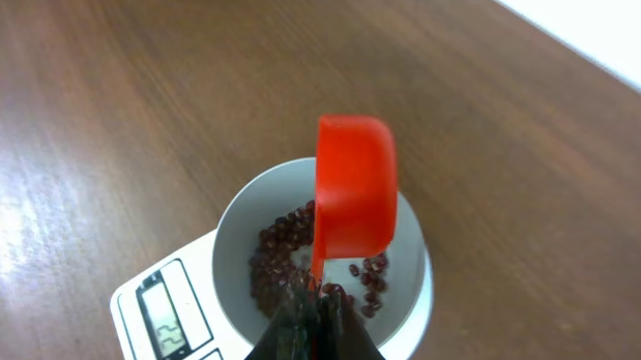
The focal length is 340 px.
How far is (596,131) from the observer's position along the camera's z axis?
0.32 meters

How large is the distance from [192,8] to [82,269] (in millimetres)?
344

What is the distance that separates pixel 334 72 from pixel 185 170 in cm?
18.8

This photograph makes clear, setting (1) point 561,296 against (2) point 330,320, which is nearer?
(2) point 330,320

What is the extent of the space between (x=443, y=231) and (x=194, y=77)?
1.018 feet

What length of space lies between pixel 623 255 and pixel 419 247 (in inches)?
7.89

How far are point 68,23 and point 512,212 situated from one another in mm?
572

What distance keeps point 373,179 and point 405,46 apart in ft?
1.07

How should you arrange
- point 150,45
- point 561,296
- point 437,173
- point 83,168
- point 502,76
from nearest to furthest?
1. point 561,296
2. point 437,173
3. point 83,168
4. point 502,76
5. point 150,45

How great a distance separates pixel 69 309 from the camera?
265 millimetres

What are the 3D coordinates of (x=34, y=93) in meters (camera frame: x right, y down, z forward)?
(-0.328, -0.099, 0.383)

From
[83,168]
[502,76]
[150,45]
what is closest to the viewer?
[83,168]

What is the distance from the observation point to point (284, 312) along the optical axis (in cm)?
7.2

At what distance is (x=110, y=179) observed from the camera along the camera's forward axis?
0.32 metres

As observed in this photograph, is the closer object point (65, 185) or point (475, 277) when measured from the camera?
point (475, 277)

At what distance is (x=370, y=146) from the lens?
0.11 meters

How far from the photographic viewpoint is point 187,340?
9.11 inches

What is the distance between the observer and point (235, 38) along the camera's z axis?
0.41 metres

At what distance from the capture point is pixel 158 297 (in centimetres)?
24.7

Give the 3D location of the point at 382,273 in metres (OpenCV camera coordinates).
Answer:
(0.041, 0.061, 0.221)

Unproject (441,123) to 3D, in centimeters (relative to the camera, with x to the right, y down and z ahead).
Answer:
(12.0, -5.6, 33.1)

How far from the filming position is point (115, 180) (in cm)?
32.0

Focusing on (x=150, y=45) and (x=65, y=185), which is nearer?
(x=65, y=185)
